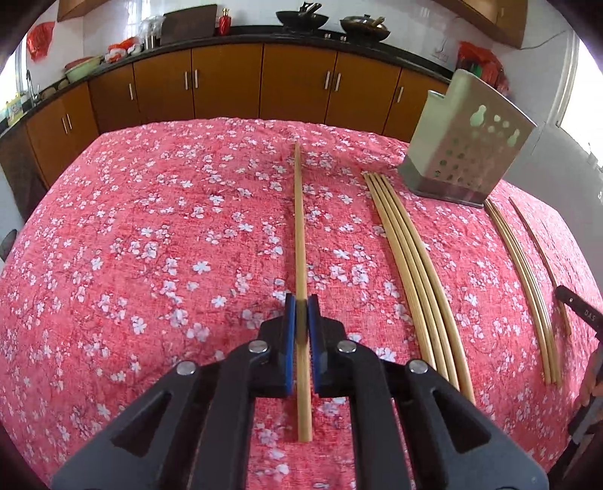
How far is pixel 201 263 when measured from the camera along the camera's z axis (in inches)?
5.52

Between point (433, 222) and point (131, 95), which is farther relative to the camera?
point (131, 95)

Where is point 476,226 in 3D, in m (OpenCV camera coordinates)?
(0.205, -0.023, 0.212)

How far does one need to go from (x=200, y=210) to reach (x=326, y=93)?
48.76 inches

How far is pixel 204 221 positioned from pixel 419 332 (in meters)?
0.169

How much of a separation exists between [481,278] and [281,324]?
18.5cm

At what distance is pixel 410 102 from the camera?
3.596ft

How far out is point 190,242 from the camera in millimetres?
149

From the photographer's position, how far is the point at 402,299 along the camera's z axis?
0.143 meters

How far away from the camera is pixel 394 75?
96.3 cm

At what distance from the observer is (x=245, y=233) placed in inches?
6.32

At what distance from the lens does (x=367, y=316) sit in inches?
5.22

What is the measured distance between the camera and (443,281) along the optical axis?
157 mm

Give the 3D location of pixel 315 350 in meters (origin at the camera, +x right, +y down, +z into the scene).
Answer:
(0.005, 0.038, 0.079)

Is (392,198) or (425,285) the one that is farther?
(392,198)

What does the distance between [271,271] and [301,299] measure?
0.029m

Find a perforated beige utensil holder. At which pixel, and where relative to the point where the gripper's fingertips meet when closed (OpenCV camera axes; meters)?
(466, 151), offset (0.167, -0.131, 0.046)

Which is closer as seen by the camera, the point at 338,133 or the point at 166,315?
the point at 166,315
